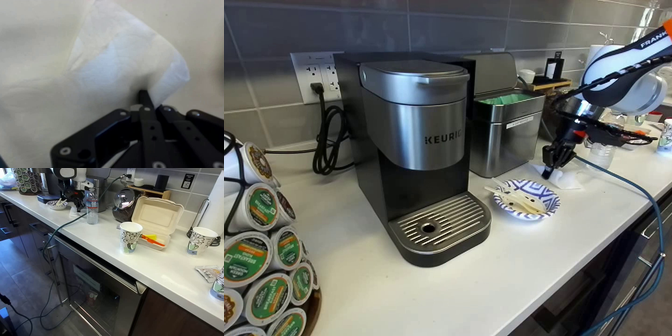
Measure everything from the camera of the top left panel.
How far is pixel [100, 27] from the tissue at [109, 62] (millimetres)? The distance is about 31 mm.
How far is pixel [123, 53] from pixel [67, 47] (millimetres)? The distance is about 47 mm.
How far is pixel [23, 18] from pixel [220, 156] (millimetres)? The distance is about 139 mm.
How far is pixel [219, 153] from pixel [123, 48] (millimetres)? The distance is about 101 mm.
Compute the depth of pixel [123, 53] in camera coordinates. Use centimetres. It's roughly 14.8 cm from the lens.
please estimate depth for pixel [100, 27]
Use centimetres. It's about 13.4 cm away.
